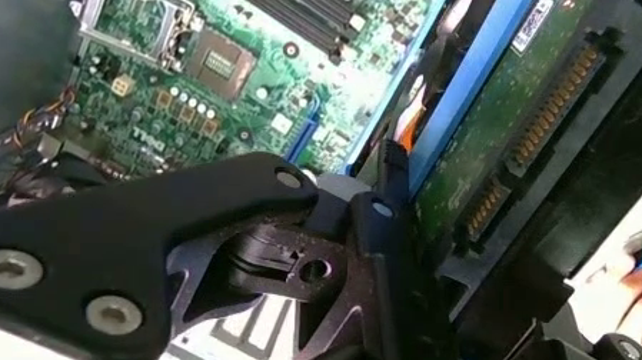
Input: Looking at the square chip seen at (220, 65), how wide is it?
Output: Approximately 4.1 centimetres.
